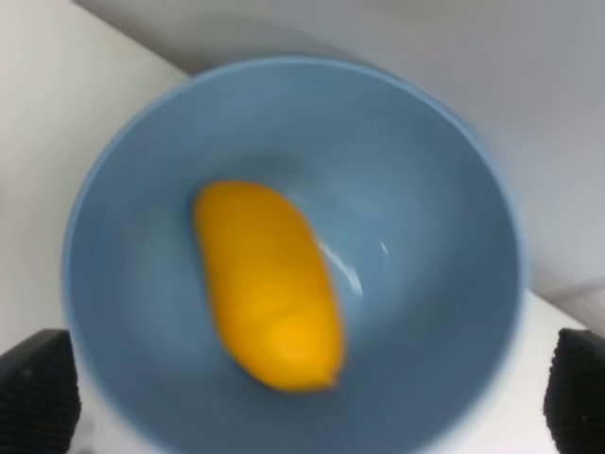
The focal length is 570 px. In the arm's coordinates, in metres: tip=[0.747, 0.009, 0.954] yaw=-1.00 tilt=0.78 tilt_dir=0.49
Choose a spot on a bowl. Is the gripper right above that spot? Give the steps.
Bowl: pixel (391, 182)
Spot straight below the gripper: (272, 417)
Error right in the picture: about 0.061 m
Error up in the picture: about 0.117 m
Picture right, in the arm's axes = (cos(yaw), sin(yaw)) = (cos(-1.00), sin(-1.00)) = (0.540, -0.841)
Picture up, in the arm's axes = (-sin(yaw), cos(yaw)) = (0.841, 0.540)
Move = error right * picture right + error up * picture up = 0.061 * (0.540, -0.841) + 0.117 * (0.841, 0.540) = (0.131, 0.012) m
New position = tip + move = (0.747, 0.009) + (0.131, 0.012) = (0.878, 0.021) m
Length of the move = sqrt(0.131^2 + 0.012^2) = 0.132 m
Lined up (within 0.02 m)? 0.132 >= 0.02, so no
